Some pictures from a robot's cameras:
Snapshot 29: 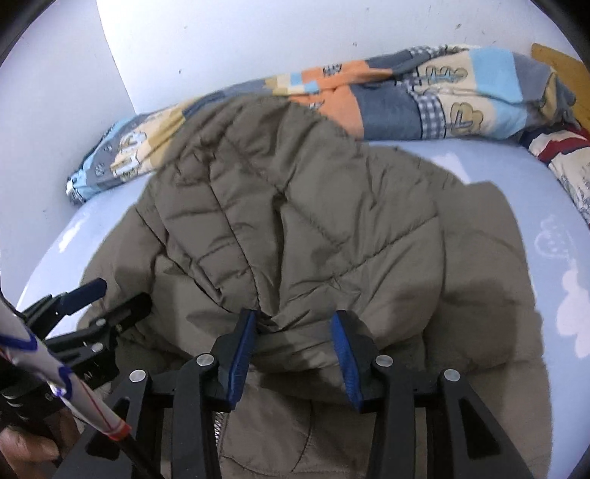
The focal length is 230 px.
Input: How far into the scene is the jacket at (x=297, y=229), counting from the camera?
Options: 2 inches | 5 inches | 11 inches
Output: 5 inches
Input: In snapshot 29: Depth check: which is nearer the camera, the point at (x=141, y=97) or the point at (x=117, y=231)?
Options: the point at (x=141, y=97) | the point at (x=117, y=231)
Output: the point at (x=117, y=231)
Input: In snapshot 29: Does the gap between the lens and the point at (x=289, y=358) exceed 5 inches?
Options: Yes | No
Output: No
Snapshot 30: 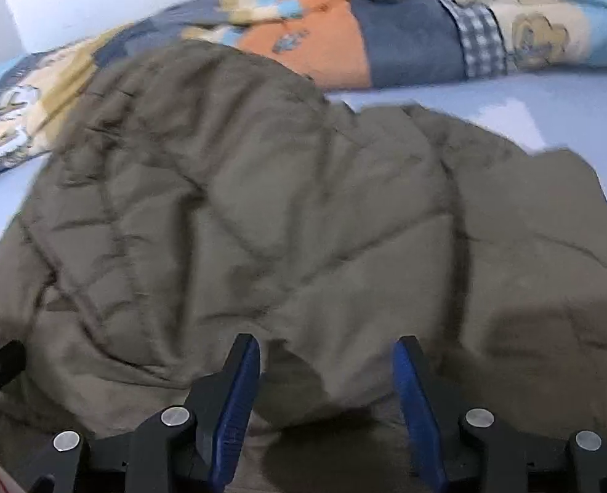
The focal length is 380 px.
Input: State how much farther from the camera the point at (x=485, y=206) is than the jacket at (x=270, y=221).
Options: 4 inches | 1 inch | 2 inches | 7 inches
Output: 2 inches
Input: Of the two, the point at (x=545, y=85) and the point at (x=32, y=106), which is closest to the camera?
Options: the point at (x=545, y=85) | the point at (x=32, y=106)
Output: the point at (x=545, y=85)
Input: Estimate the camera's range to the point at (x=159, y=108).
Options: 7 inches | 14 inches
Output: 7 inches
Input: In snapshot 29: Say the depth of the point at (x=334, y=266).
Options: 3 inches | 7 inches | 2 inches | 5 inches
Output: 5 inches
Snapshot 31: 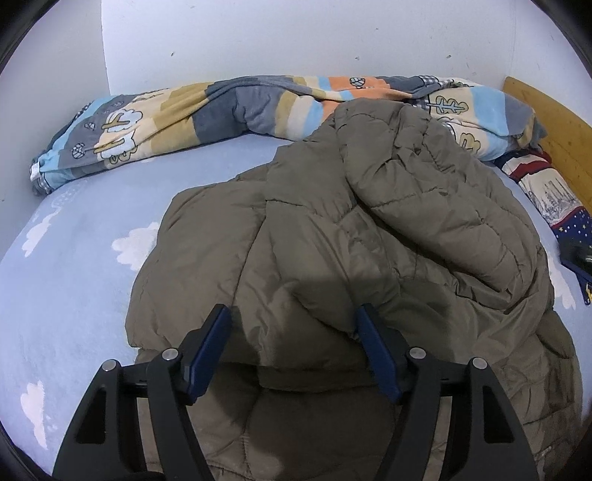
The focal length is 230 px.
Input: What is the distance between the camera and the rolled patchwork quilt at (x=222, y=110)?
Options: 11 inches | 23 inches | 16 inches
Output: 16 inches
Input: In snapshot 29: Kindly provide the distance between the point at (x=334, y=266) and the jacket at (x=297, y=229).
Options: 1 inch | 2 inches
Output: 1 inch
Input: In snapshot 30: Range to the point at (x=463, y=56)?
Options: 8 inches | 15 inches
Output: 15 inches
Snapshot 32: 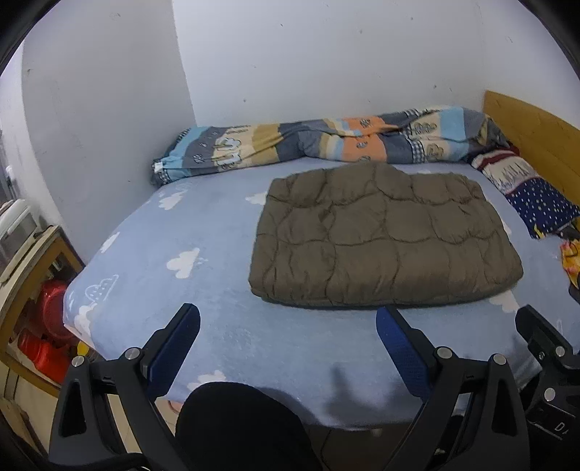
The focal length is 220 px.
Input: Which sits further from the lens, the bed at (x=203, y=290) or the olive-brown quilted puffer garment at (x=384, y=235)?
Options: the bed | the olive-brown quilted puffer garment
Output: the bed
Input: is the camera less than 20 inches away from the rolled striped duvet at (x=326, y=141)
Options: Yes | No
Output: No
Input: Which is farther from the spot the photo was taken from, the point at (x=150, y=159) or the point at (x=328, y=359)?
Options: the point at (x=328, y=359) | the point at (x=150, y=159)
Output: the point at (x=150, y=159)
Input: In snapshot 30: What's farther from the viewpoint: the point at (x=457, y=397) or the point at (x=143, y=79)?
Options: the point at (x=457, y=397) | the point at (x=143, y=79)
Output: the point at (x=143, y=79)
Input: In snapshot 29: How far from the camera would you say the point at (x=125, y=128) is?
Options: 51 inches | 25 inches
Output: 25 inches
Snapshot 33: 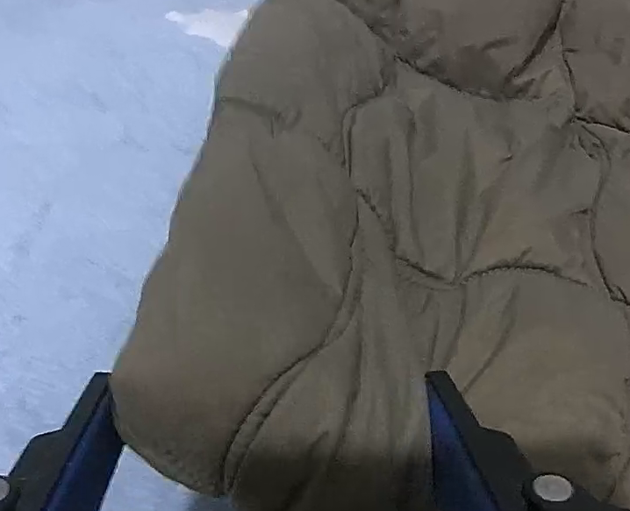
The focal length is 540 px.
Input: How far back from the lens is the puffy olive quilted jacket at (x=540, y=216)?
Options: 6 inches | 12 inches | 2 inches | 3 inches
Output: 6 inches
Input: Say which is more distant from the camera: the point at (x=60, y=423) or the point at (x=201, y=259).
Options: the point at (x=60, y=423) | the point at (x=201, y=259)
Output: the point at (x=60, y=423)
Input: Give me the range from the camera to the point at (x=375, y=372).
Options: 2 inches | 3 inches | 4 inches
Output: 4 inches
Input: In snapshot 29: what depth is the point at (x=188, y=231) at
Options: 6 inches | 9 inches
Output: 6 inches
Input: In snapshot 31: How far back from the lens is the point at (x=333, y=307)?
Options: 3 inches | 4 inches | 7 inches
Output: 4 inches
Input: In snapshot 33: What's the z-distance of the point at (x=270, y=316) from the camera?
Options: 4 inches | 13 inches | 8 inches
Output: 4 inches
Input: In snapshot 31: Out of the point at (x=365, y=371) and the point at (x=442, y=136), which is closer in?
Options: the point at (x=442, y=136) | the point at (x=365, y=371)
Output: the point at (x=365, y=371)
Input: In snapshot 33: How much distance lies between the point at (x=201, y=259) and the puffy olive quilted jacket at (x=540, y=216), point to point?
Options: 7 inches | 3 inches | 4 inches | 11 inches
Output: 4 inches
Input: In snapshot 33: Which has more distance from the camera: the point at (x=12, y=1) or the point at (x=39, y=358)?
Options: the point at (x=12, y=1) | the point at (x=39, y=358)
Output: the point at (x=12, y=1)
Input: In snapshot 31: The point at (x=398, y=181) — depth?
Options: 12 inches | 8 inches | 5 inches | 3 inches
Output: 5 inches
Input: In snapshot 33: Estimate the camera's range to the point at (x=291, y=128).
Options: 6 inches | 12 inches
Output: 6 inches
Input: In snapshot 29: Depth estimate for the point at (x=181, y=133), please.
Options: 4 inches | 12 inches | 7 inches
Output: 7 inches
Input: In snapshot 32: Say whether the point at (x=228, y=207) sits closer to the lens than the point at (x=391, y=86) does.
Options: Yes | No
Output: Yes
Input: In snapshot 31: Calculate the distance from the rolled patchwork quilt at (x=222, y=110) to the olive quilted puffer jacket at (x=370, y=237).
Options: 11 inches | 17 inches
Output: 17 inches
